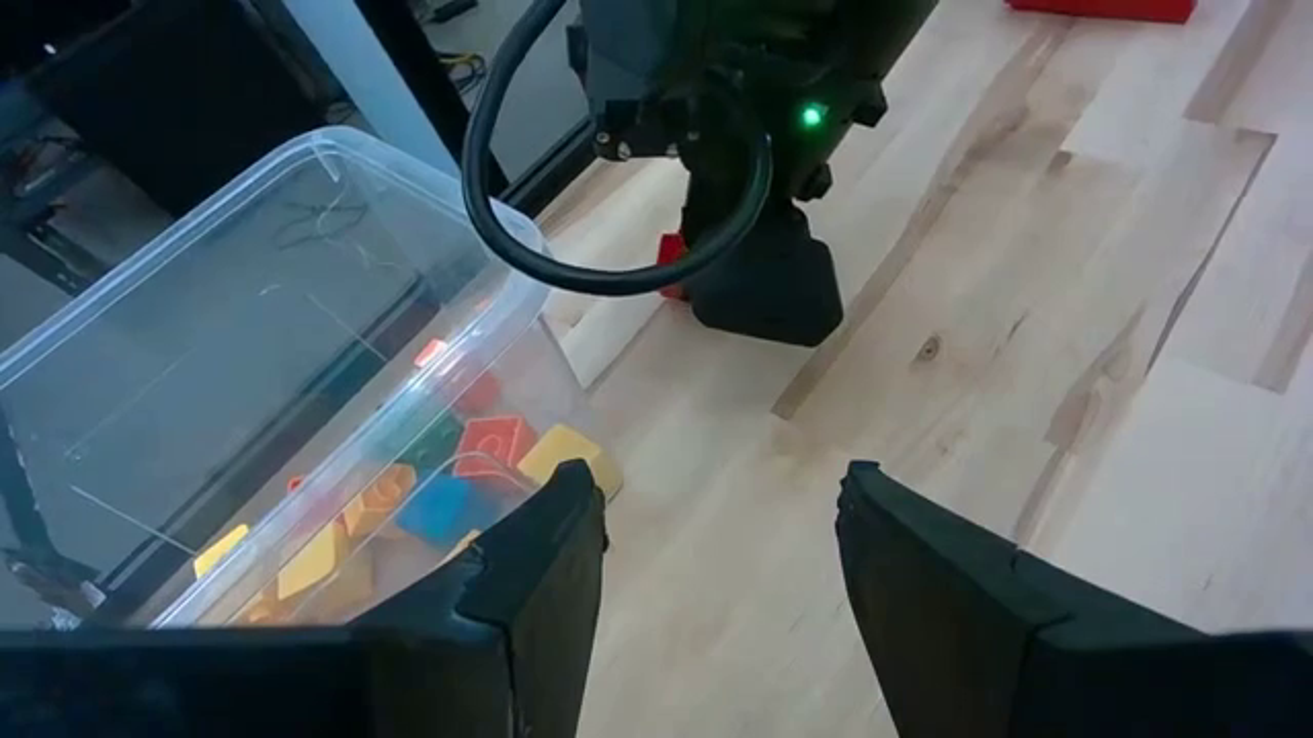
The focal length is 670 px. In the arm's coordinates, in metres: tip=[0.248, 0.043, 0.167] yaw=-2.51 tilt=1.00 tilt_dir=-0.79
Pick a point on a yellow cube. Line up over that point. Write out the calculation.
Yellow cube: at (298, 581)
Going straight down, the gripper lands at: (800, 702)
Gap right in the picture ≈ -0.150 m
Gap up in the picture ≈ 0.024 m
Picture right, in the arm's axes = (cos(yaw), sin(yaw)) = (cos(-2.51), sin(-2.51)) = (-0.807, -0.590)
Picture up, in the arm's axes = (-sin(yaw), cos(yaw)) = (0.590, -0.807)
Move = gap right × picture right + gap up × picture up = -0.150 × (-0.807, -0.590) + 0.024 × (0.590, -0.807) = (0.135, 0.069) m
New position = tip + move = (0.248, 0.043) + (0.135, 0.069) = (0.383, 0.112) m
Length of the move = √(0.135² + 0.069²) = 0.152 m
Already lined up (within 0.02 m)? 0.152 ≥ 0.02, so no
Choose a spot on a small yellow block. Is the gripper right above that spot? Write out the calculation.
Small yellow block: at (563, 443)
Going straight down, the gripper lands at: (800, 702)
Gap right in the picture ≈ -0.091 m
Gap up in the picture ≈ 0.105 m
Picture right, in the arm's axes = (cos(yaw), sin(yaw)) = (cos(-2.51), sin(-2.51)) = (-0.807, -0.590)
Picture up, in the arm's axes = (-sin(yaw), cos(yaw)) = (0.590, -0.807)
Move = gap right × picture right + gap up × picture up = -0.091 × (-0.807, -0.590) + 0.105 × (0.590, -0.807) = (0.135, -0.031) m
New position = tip + move = (0.248, 0.043) + (0.135, -0.031) = (0.383, 0.012) m
Length of the move = √(0.135² + (-0.031)²) = 0.139 m
Lined up (within 0.02 m)? 0.139 ≥ 0.02, so no
